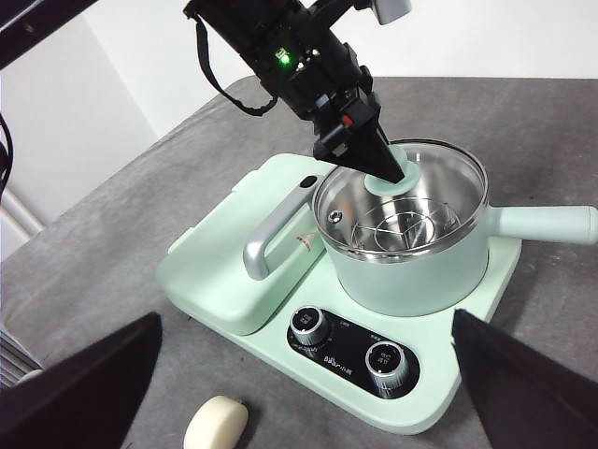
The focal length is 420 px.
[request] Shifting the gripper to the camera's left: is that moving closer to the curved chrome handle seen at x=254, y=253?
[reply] yes
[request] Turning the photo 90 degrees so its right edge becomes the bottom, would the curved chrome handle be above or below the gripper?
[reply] above
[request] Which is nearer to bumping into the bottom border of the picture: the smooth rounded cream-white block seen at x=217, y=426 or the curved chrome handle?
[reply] the smooth rounded cream-white block
